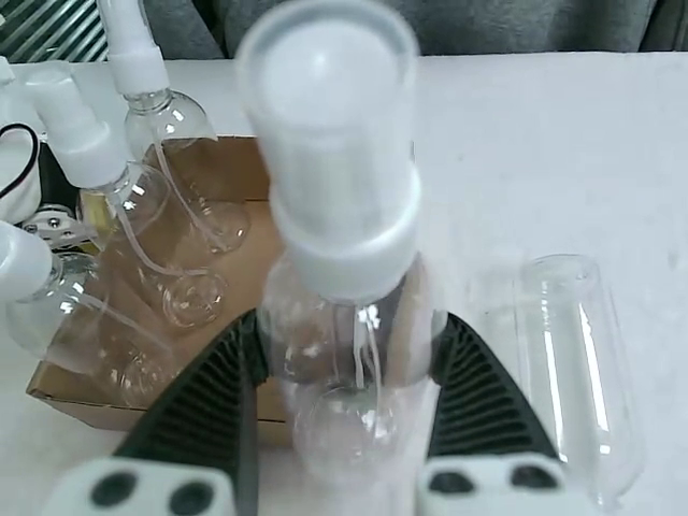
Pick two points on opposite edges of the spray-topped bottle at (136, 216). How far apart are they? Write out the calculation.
Physical span ≈ 14.7 cm
Opposite edges: (39, 67), (205, 322)
Span in the image = sqrt((205 - 39)^2 + (322 - 67)^2) = 304 px
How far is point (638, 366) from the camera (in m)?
0.24
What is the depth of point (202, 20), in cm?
45.9
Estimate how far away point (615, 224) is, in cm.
29.0
